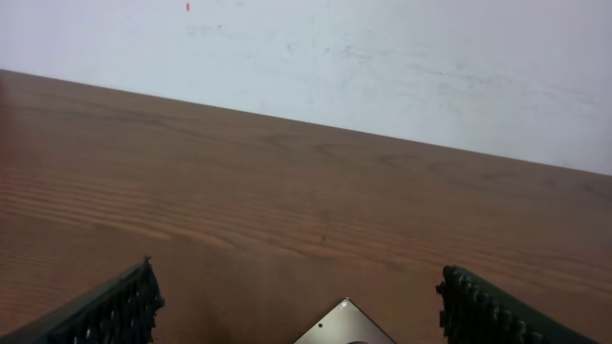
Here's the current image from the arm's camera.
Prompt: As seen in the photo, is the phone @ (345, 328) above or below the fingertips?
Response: below

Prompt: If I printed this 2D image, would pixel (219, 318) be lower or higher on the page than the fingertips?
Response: lower

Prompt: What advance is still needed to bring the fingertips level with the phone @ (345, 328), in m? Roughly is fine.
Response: 0.10 m

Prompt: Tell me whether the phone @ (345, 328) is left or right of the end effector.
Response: right

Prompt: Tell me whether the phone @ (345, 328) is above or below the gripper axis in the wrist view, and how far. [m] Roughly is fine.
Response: 0.15 m down

